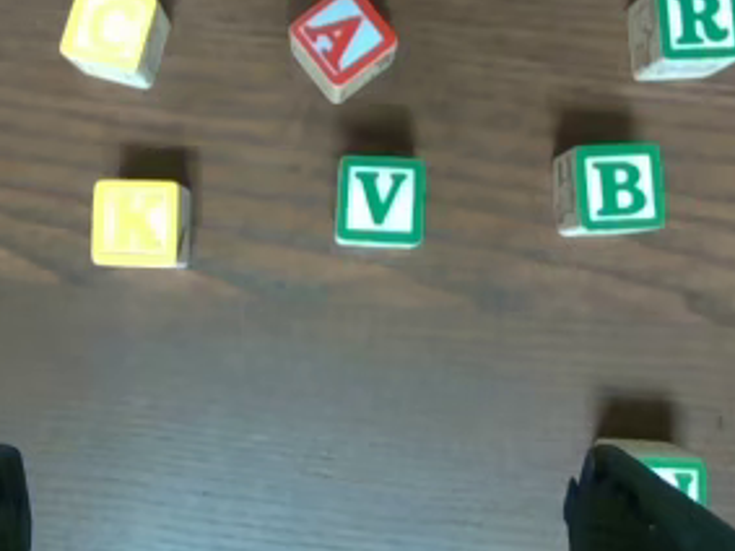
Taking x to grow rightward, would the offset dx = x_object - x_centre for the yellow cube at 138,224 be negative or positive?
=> Negative
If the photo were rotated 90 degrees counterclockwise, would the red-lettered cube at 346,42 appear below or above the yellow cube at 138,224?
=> Above
